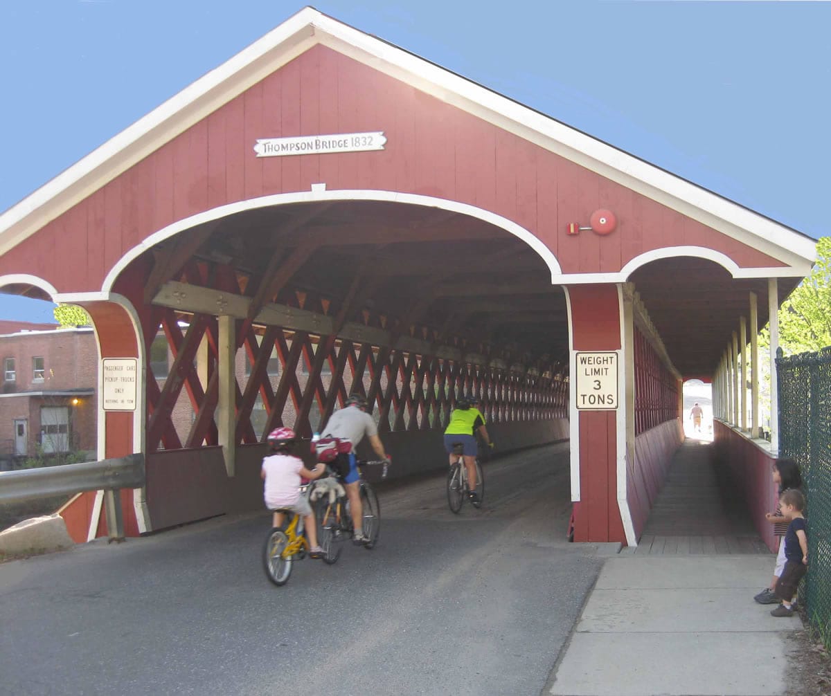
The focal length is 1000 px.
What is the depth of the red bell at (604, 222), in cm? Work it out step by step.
Edges: (602, 208), (602, 236)
True size ≈ 25.9 cm
Apparent size = 236 − 208 = 28 px
Depth = focal length × true size ÷ apparent size = 1000 × 25.9 ÷ 28 = 925.0 cm
